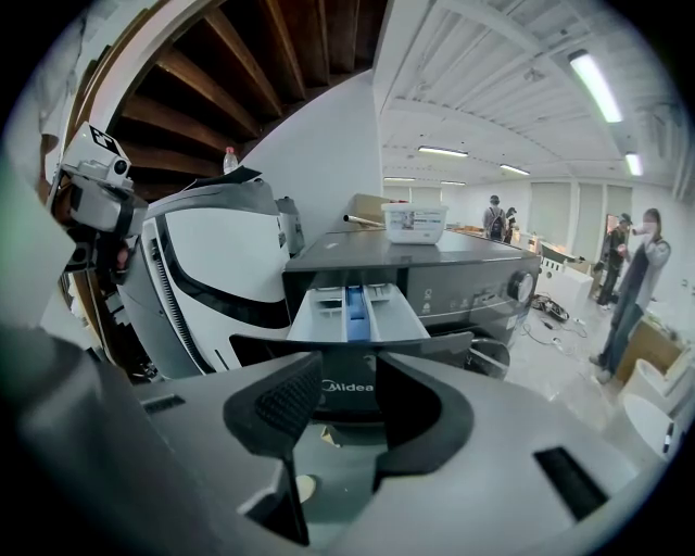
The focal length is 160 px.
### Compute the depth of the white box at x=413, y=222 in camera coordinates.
approximately 14.5 in

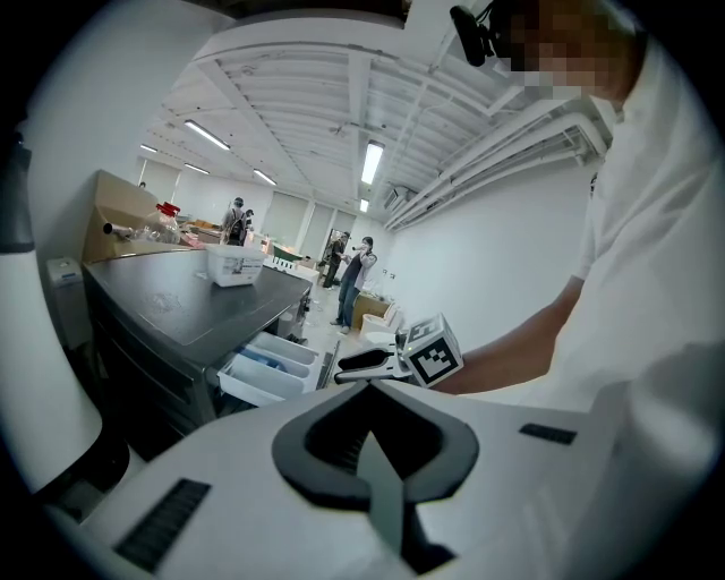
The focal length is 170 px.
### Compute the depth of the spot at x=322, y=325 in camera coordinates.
approximately 108.0 in

